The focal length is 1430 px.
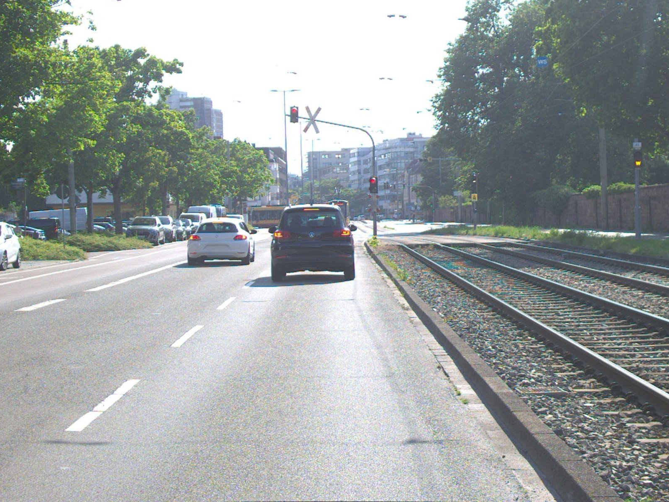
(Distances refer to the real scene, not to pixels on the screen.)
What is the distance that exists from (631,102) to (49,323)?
44687 millimetres

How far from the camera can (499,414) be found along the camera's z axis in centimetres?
1031

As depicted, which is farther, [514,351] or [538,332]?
[538,332]

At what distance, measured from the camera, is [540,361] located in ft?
43.8

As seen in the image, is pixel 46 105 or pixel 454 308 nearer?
pixel 454 308

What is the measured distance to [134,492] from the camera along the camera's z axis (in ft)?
24.8

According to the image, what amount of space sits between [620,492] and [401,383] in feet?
17.0

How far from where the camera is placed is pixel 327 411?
411 inches

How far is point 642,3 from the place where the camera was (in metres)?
53.2

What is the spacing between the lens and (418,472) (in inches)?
318

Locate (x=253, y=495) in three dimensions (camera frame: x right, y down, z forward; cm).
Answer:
(-42, 126, 741)

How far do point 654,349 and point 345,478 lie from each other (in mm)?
7440

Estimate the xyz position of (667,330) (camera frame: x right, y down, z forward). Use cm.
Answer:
(388, 92, 1671)

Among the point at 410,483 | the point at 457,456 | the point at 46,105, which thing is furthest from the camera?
the point at 46,105

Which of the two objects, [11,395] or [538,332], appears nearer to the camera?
[11,395]

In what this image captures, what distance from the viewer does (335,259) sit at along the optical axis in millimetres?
30370

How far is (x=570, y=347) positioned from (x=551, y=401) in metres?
4.61

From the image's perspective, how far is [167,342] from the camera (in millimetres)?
15812

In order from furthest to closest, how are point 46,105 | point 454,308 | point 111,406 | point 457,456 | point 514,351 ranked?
point 46,105 → point 454,308 → point 514,351 → point 111,406 → point 457,456

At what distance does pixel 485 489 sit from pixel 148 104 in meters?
72.3

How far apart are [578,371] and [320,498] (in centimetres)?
580

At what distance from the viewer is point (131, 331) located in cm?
1692

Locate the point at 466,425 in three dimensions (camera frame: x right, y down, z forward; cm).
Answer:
(91, 119, 981)
